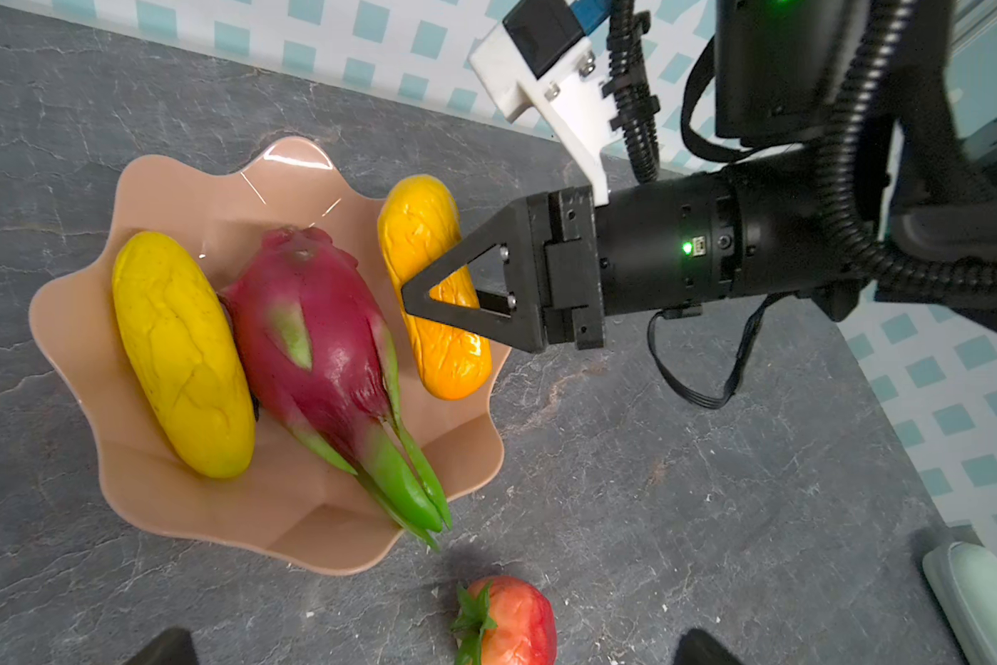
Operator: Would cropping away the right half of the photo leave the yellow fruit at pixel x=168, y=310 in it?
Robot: Yes
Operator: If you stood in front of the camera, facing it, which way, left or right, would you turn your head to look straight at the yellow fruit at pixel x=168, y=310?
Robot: Right
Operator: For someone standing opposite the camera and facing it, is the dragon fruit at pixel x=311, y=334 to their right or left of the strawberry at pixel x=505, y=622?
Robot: Right
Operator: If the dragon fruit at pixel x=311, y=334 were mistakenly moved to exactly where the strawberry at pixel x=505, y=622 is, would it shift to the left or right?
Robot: Right
